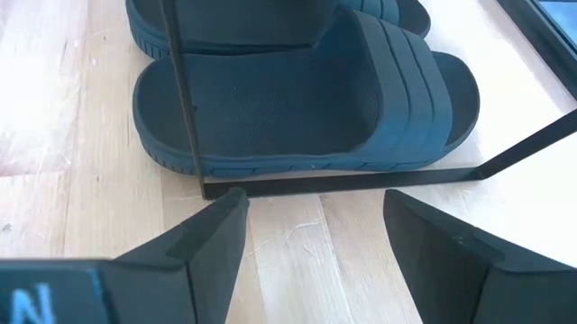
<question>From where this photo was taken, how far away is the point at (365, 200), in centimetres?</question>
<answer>Maybe 19.6 centimetres.</answer>
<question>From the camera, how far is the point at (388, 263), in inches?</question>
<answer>Maybe 7.1 inches.</answer>
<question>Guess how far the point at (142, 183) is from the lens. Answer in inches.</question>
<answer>About 6.8 inches.</answer>
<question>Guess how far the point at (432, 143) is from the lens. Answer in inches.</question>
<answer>Roughly 7.1 inches.</answer>
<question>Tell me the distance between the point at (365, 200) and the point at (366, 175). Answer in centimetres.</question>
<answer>Roughly 1.9 centimetres in a straight line.</answer>
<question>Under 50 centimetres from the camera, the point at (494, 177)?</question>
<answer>Yep.</answer>
